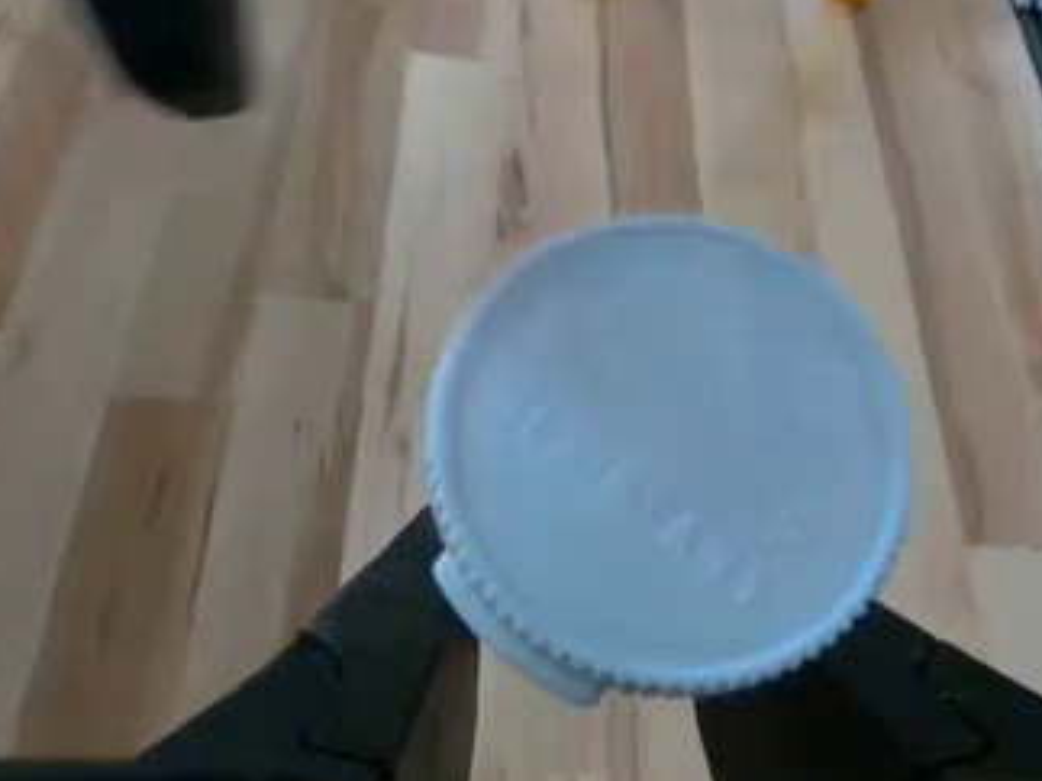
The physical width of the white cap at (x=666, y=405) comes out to 0.03 metres.
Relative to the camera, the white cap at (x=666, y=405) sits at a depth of 0.07 metres.
